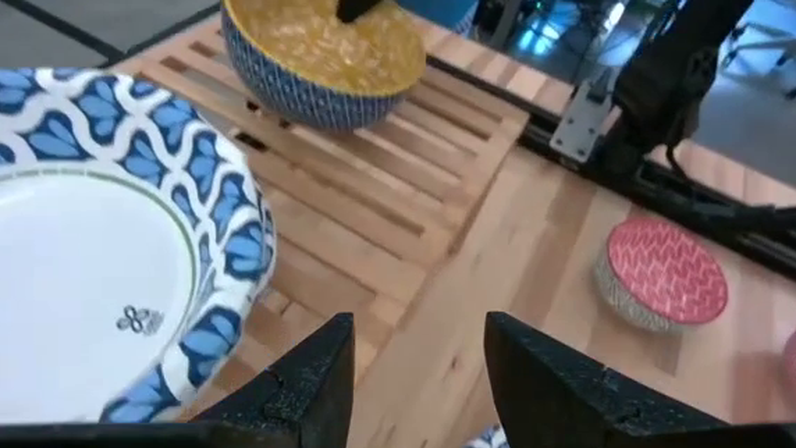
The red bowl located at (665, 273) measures 126 mm across.
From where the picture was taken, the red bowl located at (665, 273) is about 473 mm away.
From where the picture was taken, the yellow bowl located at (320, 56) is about 315 mm away.
